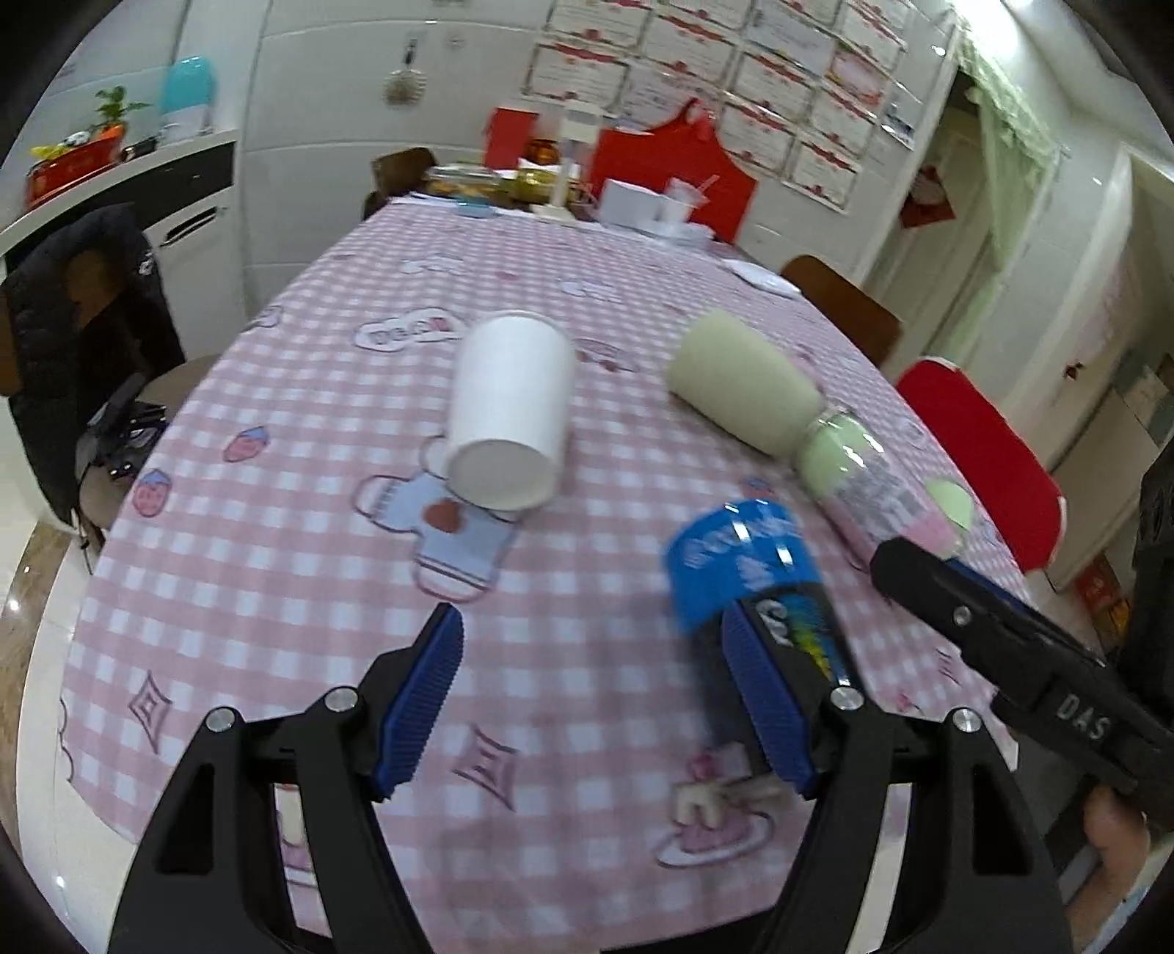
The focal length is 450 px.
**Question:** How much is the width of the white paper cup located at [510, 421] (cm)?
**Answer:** Probably around 5.8 cm.

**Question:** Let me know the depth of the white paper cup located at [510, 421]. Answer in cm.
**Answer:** Looks like 19.3 cm.

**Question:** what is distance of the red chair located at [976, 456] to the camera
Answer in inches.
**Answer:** The depth is 23.5 in.

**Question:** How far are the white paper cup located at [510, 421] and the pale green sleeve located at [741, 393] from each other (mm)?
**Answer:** About 177 mm, straight-line.

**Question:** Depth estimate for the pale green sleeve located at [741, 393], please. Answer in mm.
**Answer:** Close to 296 mm.

